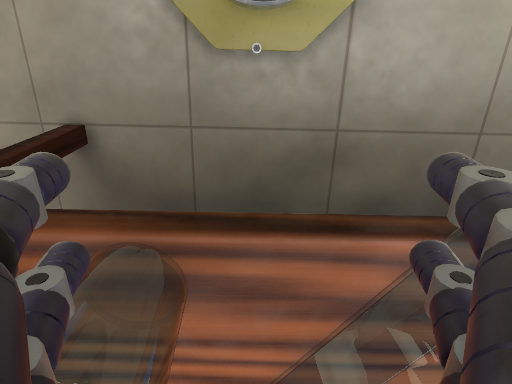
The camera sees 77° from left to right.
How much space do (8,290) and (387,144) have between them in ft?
3.496

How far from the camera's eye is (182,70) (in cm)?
92.5

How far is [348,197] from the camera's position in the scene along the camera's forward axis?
109.0 centimetres

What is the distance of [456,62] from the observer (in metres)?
0.927

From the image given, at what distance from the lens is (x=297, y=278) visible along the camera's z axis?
29.6 centimetres

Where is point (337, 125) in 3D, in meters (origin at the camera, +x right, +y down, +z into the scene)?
(0.250, -0.204, 0.994)

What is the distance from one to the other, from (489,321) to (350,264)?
22.3 centimetres

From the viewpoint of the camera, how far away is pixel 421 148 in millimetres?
1027

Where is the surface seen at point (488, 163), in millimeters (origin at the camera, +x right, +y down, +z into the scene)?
(754, -92, 1050)

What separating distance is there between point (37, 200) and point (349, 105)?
94.1 centimetres

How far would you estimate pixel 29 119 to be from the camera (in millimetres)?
973

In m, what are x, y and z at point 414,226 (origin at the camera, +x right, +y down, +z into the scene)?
(0.146, 0.032, 0.298)

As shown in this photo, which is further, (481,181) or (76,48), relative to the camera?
(76,48)

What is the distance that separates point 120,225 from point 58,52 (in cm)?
86.0

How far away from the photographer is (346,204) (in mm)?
1101

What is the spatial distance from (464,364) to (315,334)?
27.3 centimetres

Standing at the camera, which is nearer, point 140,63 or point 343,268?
point 343,268

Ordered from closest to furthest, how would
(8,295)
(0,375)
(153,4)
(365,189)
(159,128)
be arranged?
(0,375)
(8,295)
(153,4)
(159,128)
(365,189)

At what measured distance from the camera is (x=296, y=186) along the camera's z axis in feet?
3.516

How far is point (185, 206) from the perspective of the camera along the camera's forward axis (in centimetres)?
109.5

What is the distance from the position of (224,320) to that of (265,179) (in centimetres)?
76.7

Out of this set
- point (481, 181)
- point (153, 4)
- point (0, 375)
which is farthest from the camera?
point (153, 4)

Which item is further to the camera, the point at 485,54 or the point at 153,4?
the point at 485,54
